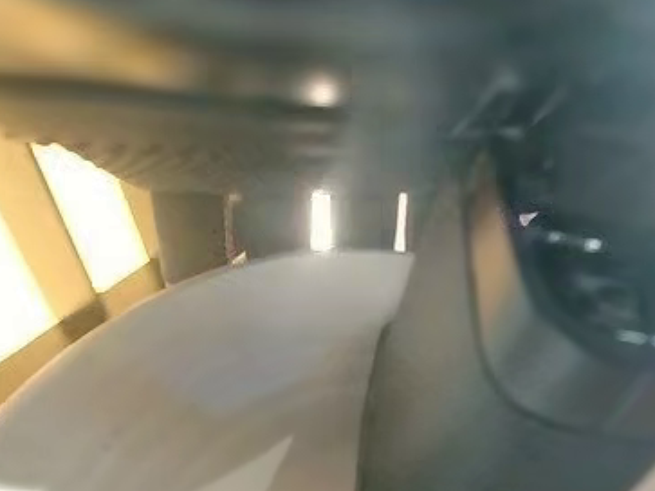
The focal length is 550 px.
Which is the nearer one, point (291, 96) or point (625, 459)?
point (625, 459)

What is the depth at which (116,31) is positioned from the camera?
0.074 meters

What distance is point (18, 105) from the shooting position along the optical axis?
68 mm

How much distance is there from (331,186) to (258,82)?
16 mm

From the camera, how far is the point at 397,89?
0.063 m

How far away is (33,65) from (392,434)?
59mm

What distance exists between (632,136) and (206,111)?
0.053 m

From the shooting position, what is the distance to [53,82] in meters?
0.071

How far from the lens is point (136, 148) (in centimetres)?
8.2

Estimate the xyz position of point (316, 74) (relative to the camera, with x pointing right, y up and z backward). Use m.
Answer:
(-0.001, 0.021, -0.075)

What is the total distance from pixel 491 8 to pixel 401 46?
0.036 ft

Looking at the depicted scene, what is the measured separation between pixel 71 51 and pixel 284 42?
0.026 m

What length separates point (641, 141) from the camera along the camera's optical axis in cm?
6.2

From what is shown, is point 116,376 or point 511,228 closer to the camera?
point 511,228

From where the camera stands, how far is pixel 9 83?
0.219 ft

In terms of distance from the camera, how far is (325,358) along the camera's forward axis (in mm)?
87

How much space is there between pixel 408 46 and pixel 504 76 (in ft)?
0.040

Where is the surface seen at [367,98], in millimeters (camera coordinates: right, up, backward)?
(4, 16, -64)

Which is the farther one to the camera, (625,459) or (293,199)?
(293,199)

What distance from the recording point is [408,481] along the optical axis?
0.059 m

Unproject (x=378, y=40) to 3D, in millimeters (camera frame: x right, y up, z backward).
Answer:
(6, 24, -72)
